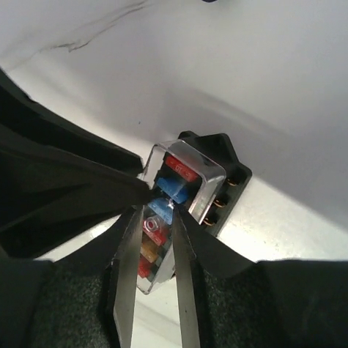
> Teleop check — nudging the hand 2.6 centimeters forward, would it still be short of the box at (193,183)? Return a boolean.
false
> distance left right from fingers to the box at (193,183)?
2.2 centimeters right or so.
